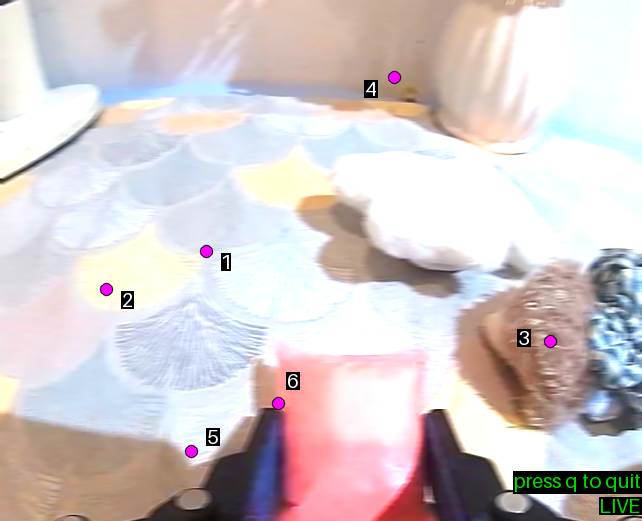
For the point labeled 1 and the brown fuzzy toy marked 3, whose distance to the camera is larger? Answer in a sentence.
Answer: It would be the point labeled 1.
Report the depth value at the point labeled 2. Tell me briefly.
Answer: Looks like 15.8 centimetres.
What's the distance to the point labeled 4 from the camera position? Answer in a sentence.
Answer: It's roughly 32.9 centimetres from the lens.
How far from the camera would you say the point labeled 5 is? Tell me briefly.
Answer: Depth: 11.5 centimetres.
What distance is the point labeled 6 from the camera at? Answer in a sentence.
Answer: It's about 12.9 centimetres away.
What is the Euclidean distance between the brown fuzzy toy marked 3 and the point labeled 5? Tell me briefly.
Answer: Close to 11.5 centimetres.
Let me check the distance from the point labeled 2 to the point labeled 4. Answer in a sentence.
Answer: It comes to 27.9 centimetres.
